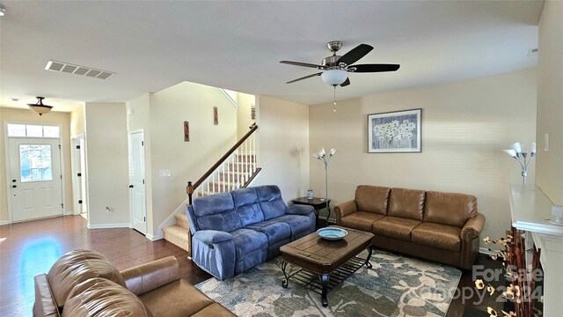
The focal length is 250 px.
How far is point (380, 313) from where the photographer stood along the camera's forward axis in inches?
95.1

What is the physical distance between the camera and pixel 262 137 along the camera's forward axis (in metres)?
4.89

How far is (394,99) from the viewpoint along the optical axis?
4.58 m

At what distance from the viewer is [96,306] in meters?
1.04

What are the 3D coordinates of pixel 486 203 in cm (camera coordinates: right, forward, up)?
(304, 375, -67)

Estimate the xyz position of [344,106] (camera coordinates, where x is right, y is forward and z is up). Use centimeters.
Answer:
(131, 527, 109)

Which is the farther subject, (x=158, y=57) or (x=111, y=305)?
(x=158, y=57)

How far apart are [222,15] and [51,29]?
1.50m

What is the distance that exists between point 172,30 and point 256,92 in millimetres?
2429

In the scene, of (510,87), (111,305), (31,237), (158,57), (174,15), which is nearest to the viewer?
(111,305)

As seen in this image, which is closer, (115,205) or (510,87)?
(510,87)

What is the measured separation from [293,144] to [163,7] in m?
3.99

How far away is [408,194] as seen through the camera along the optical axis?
423 cm

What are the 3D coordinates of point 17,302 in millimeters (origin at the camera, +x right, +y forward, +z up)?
(-2853, 2734, -1552)

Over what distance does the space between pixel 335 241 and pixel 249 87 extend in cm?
273

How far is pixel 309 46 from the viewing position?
100 inches

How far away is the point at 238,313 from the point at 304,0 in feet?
8.98

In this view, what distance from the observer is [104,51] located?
2621 millimetres

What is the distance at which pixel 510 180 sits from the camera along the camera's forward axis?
3566 millimetres

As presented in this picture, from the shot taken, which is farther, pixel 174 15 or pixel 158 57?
pixel 158 57

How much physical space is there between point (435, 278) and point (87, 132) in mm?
6655

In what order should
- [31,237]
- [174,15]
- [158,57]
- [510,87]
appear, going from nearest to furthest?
[174,15], [158,57], [510,87], [31,237]

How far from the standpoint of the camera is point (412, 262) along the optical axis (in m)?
3.47
